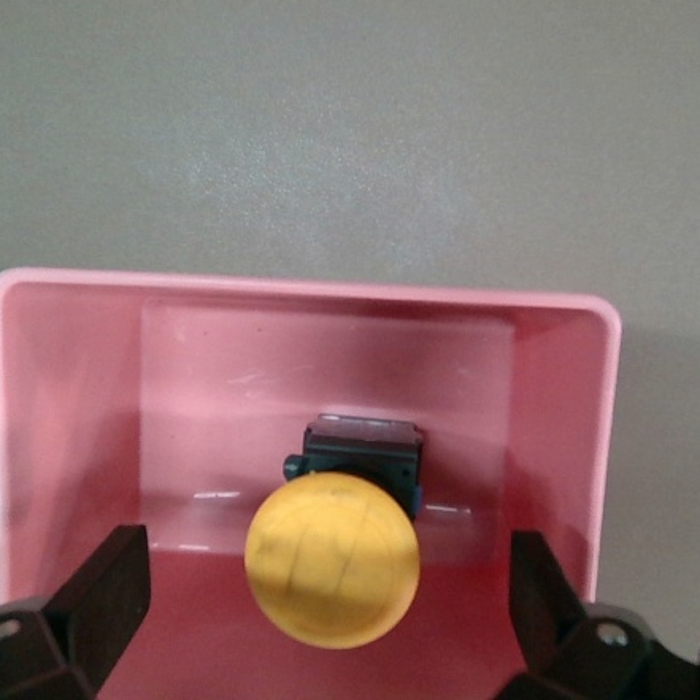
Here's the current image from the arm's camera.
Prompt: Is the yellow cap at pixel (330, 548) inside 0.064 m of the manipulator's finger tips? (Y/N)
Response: Y

